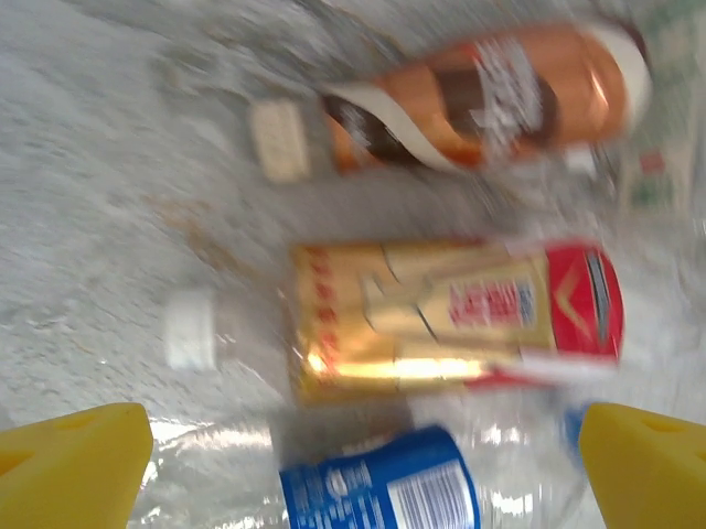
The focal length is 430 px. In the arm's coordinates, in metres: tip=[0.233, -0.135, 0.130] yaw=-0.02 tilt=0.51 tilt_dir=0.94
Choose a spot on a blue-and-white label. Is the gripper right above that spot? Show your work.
Blue-and-white label: pixel (410, 484)
Spot straight below the gripper: (314, 362)
Gap right in the picture ~ 0.043 m
Gap up in the picture ~ -0.059 m
Picture right, in the arm's axes = (cos(yaw), sin(yaw)) = (cos(-0.02), sin(-0.02)) = (1.000, -0.020)
Picture up, in the arm's axes = (-sin(yaw), cos(yaw)) = (0.020, 1.000)
Move = gap right * picture right + gap up * picture up = 0.043 * (1.000, -0.020) + (-0.059) * (0.020, 1.000) = (0.042, -0.060) m
Goal = tip + move = (0.233, -0.135) + (0.042, -0.060) = (0.275, -0.195) m
Distance to move = sqrt(0.042**2 + (-0.060)**2) = 0.073 m
Lined up (within 0.02 m)? 0.073 >= 0.02, so no
